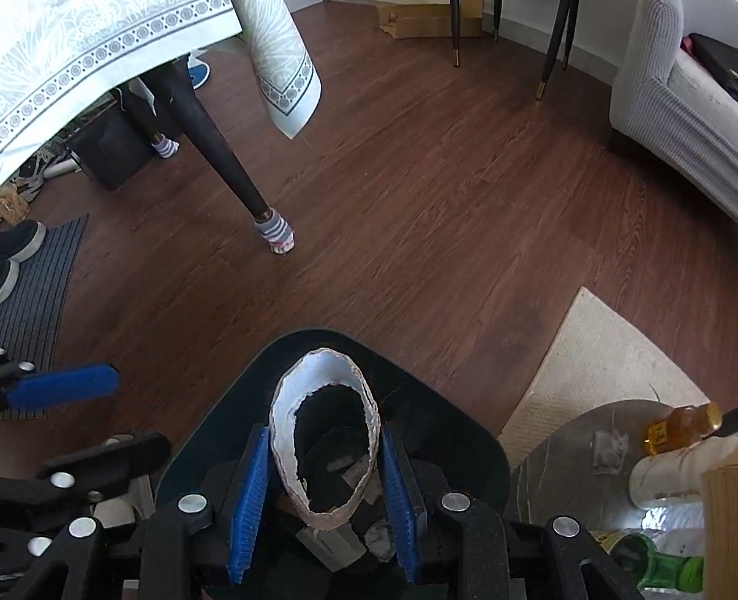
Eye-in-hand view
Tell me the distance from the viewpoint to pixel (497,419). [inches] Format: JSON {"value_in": 20.4}
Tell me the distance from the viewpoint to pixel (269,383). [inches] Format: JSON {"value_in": 11.8}
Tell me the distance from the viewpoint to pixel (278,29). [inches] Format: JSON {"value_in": 11.7}
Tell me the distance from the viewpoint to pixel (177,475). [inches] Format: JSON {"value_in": 9.4}
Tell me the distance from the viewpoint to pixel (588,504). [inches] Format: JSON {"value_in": 13.0}
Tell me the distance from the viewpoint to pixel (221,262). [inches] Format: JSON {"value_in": 26.8}
